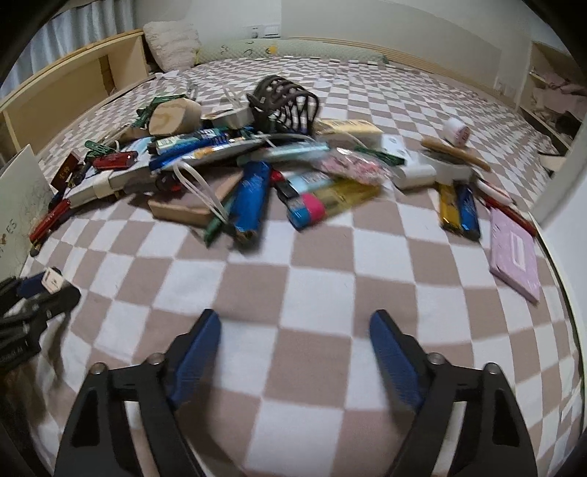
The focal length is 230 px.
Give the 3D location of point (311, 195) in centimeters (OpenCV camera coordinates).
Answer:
(1.1, -4.2, 16.2)

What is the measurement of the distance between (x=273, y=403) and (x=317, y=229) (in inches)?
4.35

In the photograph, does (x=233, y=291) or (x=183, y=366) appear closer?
(x=183, y=366)

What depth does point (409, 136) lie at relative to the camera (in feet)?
0.850

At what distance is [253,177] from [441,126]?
0.370m

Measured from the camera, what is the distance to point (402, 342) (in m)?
0.079

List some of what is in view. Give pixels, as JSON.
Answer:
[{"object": "pink notebook", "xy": [516, 253]}]

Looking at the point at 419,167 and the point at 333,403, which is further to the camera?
the point at 419,167

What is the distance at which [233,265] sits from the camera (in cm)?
13.6

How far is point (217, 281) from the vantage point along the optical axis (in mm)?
129

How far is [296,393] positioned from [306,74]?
0.662 metres

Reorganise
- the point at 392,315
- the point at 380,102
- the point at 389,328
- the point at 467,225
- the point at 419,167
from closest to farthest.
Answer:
1. the point at 389,328
2. the point at 392,315
3. the point at 467,225
4. the point at 419,167
5. the point at 380,102

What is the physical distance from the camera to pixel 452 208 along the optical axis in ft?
0.524

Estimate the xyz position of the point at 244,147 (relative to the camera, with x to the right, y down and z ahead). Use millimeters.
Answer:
(-42, -86, 167)

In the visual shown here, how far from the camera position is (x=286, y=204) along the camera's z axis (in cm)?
16.1

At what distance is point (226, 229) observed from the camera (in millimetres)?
142

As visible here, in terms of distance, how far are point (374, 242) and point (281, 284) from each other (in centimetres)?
6.8

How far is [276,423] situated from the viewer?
3.19 inches
